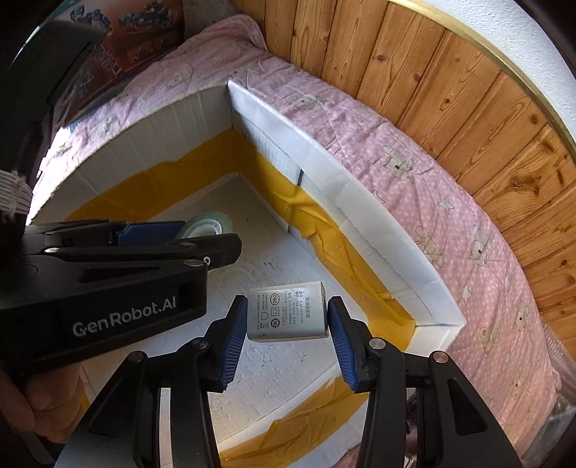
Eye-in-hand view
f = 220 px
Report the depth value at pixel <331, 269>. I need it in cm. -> Somewhere near 18.3cm.
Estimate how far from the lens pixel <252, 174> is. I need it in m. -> It's 0.211m away.
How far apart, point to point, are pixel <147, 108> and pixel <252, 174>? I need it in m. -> I'd say 0.310m.
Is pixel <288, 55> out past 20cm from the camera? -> yep
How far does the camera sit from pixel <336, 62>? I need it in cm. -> Approximately 30.6cm.
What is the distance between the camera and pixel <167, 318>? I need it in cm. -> Approximately 7.1cm.
